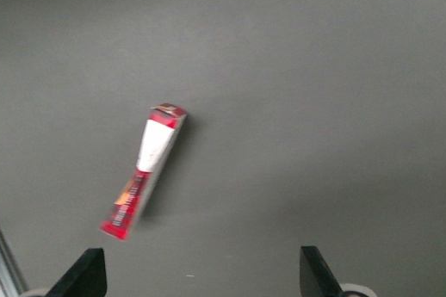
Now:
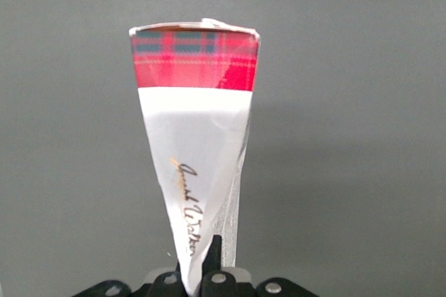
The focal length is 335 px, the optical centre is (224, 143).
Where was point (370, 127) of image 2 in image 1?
[333, 110]
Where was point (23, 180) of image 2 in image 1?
[50, 240]
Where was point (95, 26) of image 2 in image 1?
[74, 95]
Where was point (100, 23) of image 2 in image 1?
[77, 92]
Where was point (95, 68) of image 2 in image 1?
[83, 129]
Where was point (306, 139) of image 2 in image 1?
[279, 137]
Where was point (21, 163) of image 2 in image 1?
[45, 226]
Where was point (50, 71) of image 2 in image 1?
[49, 143]
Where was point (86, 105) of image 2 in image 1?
[84, 162]
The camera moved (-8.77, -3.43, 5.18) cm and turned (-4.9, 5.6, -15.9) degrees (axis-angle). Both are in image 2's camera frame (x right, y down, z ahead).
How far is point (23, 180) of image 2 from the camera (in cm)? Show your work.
Match in image 1: (50, 240)
Lens distortion: small
Corrected for the turn = (50, 240) rotated by (4.9, -5.6, 15.9) degrees = (-8, 157)
Parallax in x = -8 − 23 = -31 px
Pixels from centre = -8 − 224 = -232 px
Depth = (focal length × move right − pixels from centre × move ahead) ÷ parallax = (335 × (-8.77) − (-232) × 5.18) ÷ (-31) = (-2937.95 − (-1201.76)) ÷ (-31) = -1736.19 ÷ (-31) = 56.0 cm
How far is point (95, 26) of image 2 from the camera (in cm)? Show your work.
Match in image 1: (74, 95)
Lens distortion: small
Corrected for the turn = (74, 95) rotated by (4.9, -5.6, 15.9) degrees = (54, 15)
Parallax in x = 54 − 95 = -41 px
Pixels from centre = 54 − 224 = -170 px
Depth = (focal length × move right − pixels from centre × move ahead) ÷ parallax = (335 × (-8.77) − (-170) × 5.18) ÷ (-41) = (-2937.95 − (-880.6)) ÷ (-41) = -2057.35 ÷ (-41) = 50.2 cm
